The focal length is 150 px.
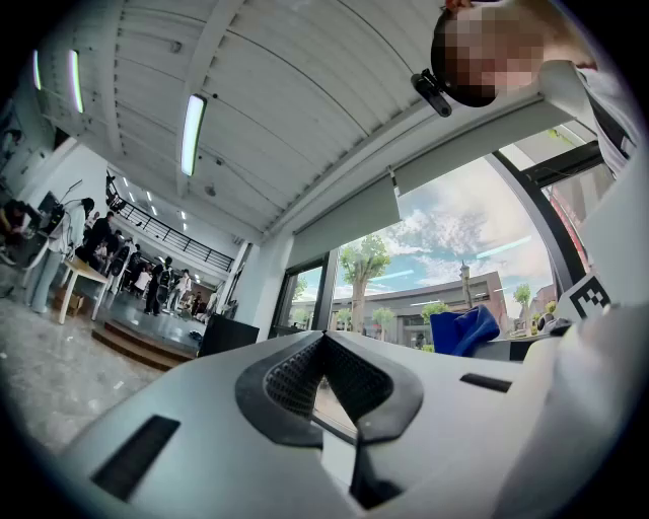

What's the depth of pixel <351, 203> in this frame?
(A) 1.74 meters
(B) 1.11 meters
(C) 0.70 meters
A
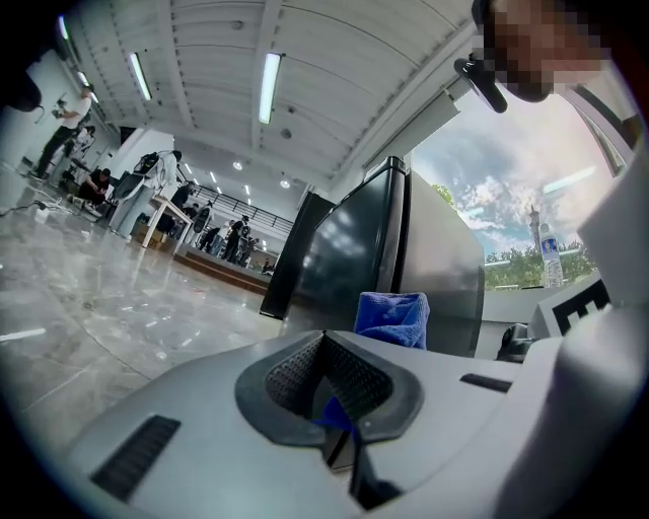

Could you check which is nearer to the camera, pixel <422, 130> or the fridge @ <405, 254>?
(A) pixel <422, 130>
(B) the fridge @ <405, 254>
B
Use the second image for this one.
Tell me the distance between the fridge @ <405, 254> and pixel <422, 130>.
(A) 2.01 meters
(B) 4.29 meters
A
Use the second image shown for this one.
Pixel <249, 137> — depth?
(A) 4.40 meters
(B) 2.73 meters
B
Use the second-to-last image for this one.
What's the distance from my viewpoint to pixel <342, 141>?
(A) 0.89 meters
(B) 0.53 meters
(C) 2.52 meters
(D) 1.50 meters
D
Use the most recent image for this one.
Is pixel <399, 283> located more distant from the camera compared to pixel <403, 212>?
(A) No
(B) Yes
A
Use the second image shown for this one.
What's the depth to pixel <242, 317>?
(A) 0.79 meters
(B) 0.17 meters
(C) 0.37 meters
A
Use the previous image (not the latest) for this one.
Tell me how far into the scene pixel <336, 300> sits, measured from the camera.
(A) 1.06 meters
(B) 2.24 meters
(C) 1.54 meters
C
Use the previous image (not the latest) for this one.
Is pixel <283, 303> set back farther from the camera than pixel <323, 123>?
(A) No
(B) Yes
B
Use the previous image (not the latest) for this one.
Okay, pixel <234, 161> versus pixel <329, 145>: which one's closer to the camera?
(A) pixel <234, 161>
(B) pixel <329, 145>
B
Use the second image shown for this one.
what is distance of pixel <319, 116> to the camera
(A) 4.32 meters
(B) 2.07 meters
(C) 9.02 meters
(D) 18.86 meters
B
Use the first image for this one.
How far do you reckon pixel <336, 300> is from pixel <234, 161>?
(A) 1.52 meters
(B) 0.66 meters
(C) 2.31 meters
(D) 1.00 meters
C
